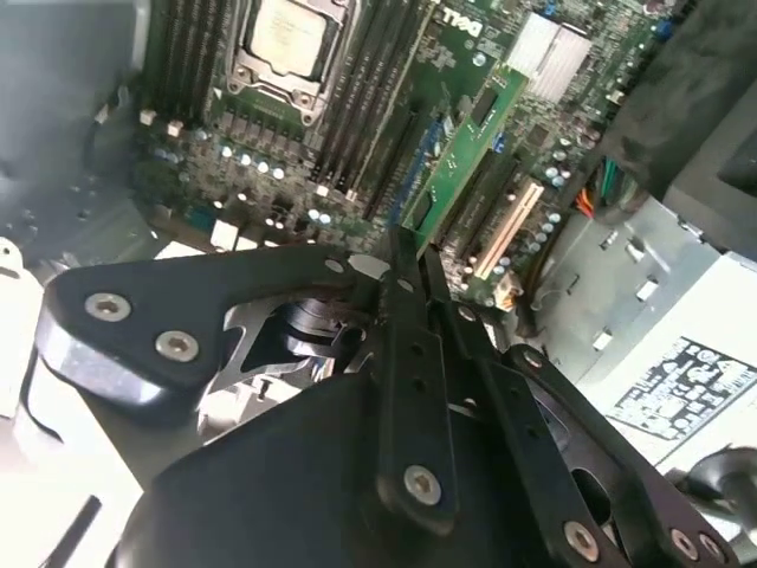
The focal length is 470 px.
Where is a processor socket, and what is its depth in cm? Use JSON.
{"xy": [292, 42], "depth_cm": 30.5}
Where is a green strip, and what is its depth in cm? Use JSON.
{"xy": [471, 141], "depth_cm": 15.8}
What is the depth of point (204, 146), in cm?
35.4
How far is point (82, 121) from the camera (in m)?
0.289
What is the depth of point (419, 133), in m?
0.336
